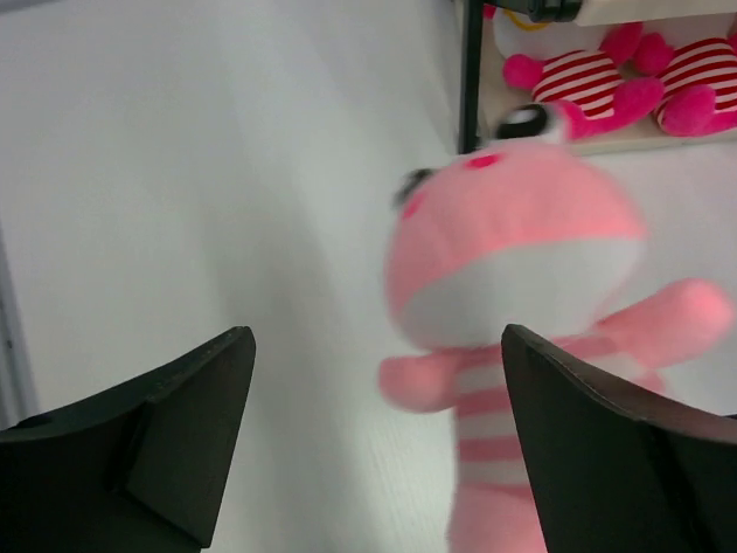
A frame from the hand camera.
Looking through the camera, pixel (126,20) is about 527 millimetres away.
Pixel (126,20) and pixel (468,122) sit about 412 millimetres from each other.
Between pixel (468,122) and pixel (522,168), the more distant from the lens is pixel (468,122).
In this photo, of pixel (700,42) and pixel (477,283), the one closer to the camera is pixel (477,283).
